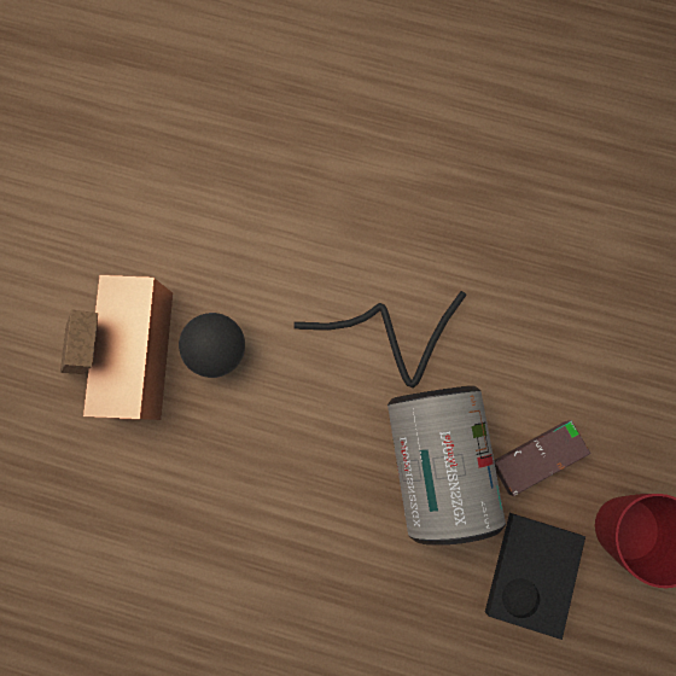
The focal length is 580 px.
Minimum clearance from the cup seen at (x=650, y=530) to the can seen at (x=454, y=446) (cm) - 8 cm
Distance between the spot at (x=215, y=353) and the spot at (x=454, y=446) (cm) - 19 cm
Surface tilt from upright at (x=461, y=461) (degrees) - 80°
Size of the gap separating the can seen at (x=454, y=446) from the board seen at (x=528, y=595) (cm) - 2 cm
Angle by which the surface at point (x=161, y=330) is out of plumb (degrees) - 0°
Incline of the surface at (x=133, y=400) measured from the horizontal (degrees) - 0°
